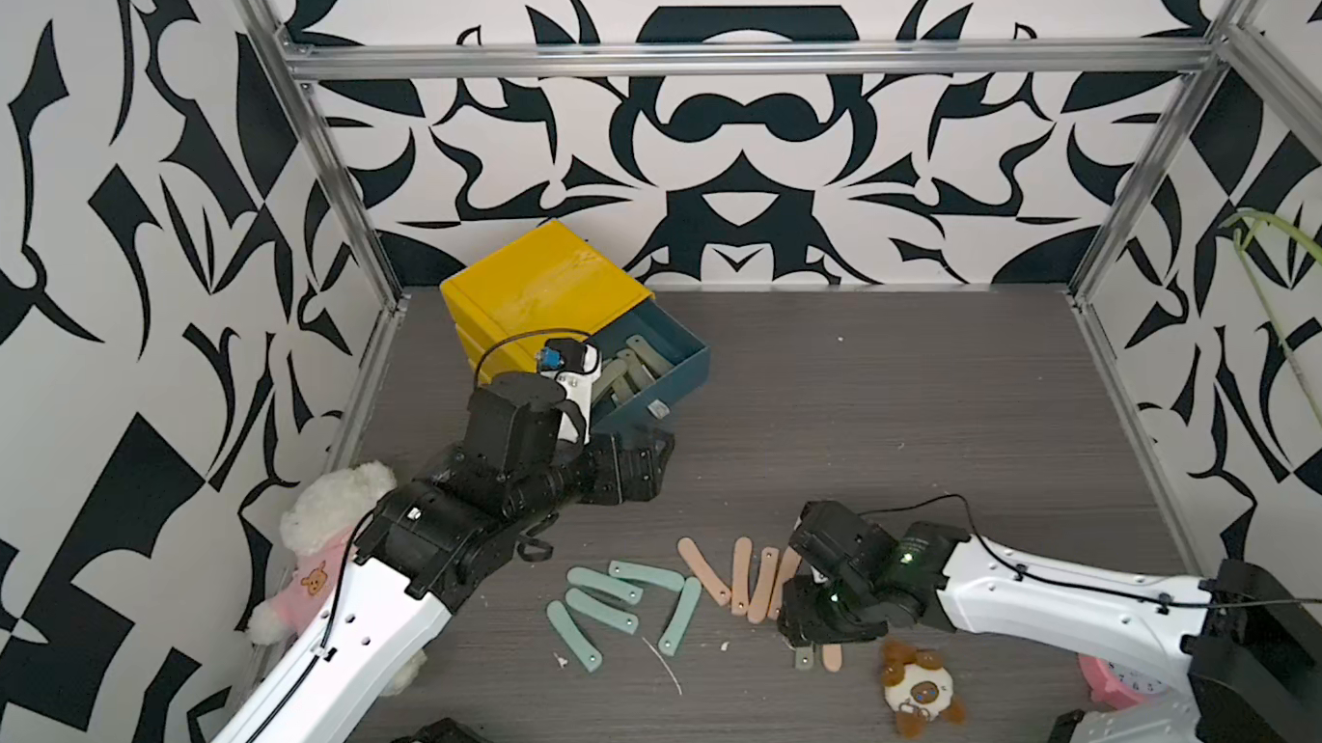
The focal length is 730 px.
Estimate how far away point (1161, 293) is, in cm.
107.3
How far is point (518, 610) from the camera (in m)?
0.886
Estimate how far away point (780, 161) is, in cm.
108.4
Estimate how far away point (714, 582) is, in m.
0.904
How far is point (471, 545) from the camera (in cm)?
48.6
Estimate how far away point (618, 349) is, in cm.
93.3
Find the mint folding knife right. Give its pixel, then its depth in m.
(679, 618), 0.881 m
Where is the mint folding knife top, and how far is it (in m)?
(671, 582), 0.908 m
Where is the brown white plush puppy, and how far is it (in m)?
(918, 683), 0.804 m
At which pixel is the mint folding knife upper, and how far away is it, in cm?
(580, 577), 90.7 cm
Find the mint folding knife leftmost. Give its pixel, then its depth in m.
(591, 658), 0.847 m
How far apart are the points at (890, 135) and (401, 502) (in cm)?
84.7
